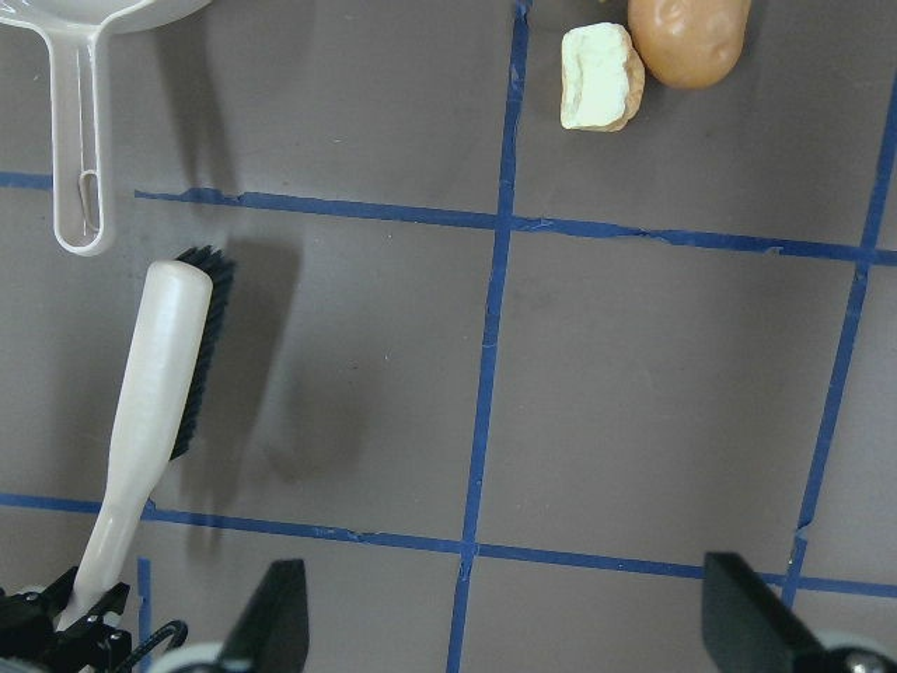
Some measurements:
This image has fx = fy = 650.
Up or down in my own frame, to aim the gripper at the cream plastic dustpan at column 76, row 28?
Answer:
Go up.
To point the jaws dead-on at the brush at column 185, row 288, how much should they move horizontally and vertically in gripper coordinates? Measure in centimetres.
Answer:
Move the gripper 17.5 centimetres left and 6.0 centimetres up.
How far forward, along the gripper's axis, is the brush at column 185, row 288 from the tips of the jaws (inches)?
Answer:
9.7 inches forward.
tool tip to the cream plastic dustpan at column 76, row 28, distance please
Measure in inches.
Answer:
15.1 inches.
